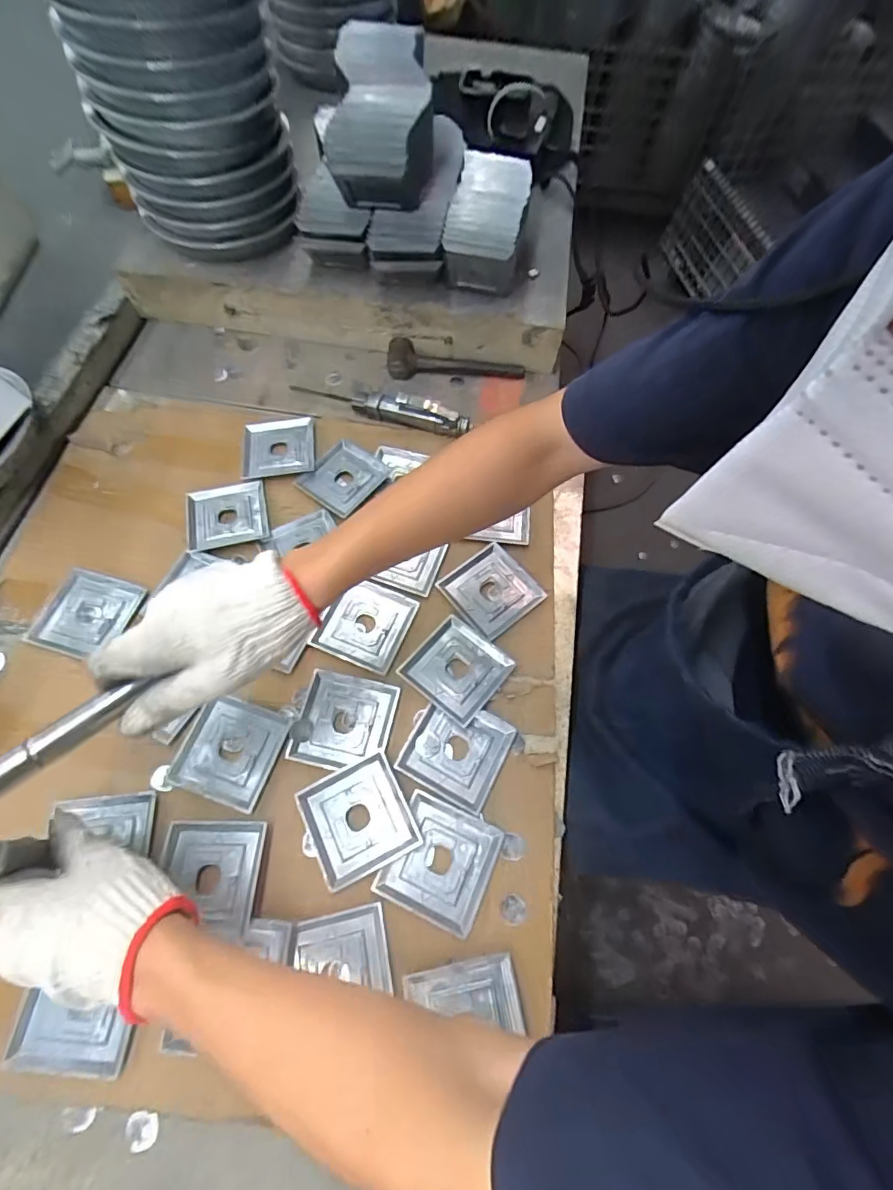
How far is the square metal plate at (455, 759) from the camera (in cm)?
47.9
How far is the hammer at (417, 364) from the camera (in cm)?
68.3
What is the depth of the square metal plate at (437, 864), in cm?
44.0
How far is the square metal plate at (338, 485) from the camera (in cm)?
60.5
